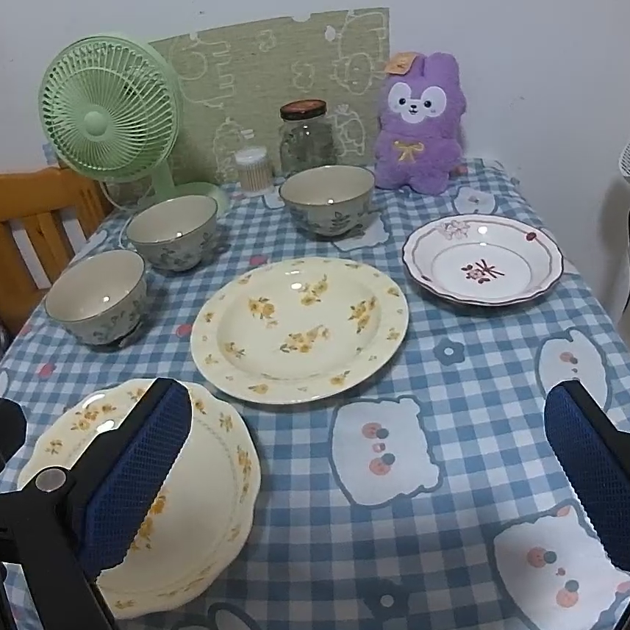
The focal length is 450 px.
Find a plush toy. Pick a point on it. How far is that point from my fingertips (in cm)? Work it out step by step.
Where the fingertips would meet: at (371, 382), depth ≈ 12.9 cm
Plush toy: at (417, 149), depth ≈ 65.5 cm
Forward = object depth − fingertip depth = 65.5 − 12.9 = 52.6 cm
Right of the fingertips ≈ 7.2 cm
Down from the fingertips ≈ -19.6 cm
Total distance = √(forward² + right² + down²) = √(52.6² + 7.2² + (-19.6)²) = 56.6 cm
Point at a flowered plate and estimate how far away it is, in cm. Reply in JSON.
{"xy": [474, 259], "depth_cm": 52.1}
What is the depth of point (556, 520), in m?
0.256
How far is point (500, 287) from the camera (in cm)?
47.2
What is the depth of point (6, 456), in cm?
10.1
